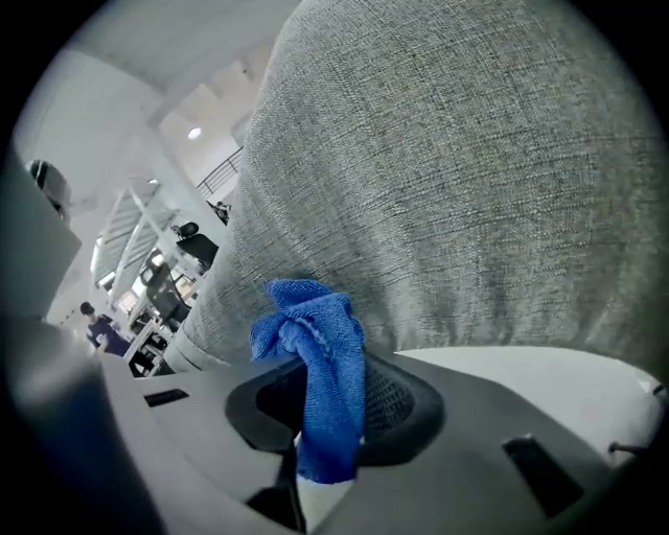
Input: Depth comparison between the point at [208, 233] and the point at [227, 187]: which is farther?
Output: point at [227, 187]
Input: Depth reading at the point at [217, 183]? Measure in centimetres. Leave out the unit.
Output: 580
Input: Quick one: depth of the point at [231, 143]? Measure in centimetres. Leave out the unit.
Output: 527
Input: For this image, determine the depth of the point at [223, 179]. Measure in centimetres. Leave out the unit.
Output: 581
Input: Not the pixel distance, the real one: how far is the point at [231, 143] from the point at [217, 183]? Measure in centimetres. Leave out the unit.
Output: 197
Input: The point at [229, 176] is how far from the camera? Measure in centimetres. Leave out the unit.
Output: 586
